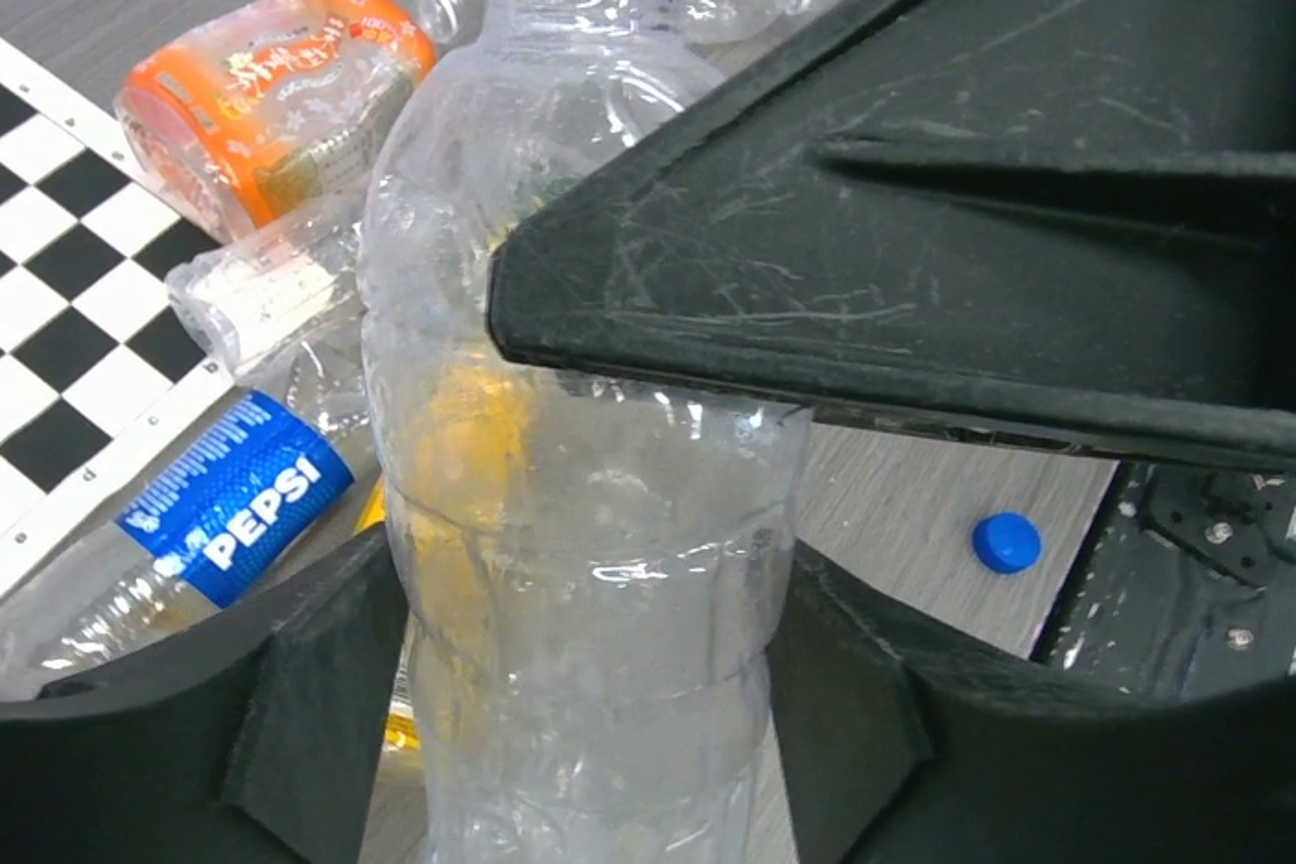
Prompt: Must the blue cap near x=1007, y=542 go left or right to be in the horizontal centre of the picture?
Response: Left.

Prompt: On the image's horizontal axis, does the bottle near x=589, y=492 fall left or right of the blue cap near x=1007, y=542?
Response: Left.

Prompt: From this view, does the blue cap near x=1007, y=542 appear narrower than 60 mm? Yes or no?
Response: Yes.

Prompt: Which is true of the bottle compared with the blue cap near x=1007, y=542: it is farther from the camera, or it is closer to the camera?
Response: Closer.

